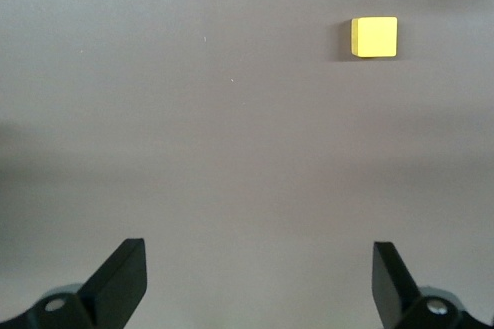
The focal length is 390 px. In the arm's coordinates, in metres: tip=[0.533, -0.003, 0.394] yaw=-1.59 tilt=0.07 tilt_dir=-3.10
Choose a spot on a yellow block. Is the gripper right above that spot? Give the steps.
Yellow block: pixel (373, 34)
Where the gripper would land: (276, 101)
Offset right in the picture ≈ 0.124 m
Offset up in the picture ≈ 0.092 m
Picture right, in the arm's axes = (cos(yaw), sin(yaw)) = (cos(-1.59), sin(-1.59)) = (-0.019, -1.000)
Picture up, in the arm's axes = (-sin(yaw), cos(yaw)) = (1.000, -0.019)
Move = offset right * picture right + offset up * picture up = 0.124 * (-0.019, -1.000) + 0.092 * (1.000, -0.019) = (0.090, -0.126) m
Goal = tip + move = (0.533, -0.003) + (0.090, -0.126) = (0.623, -0.129) m
Distance to move = sqrt(0.090^2 + (-0.126)^2) = 0.155 m
Lined up (within 0.02 m)? 0.155 >= 0.02, so no
